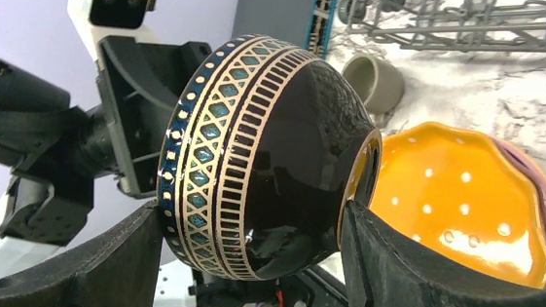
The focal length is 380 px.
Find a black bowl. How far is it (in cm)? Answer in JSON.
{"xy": [273, 140], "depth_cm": 12.6}
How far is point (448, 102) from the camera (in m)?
0.391
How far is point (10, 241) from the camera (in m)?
0.337
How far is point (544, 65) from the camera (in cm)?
31.6
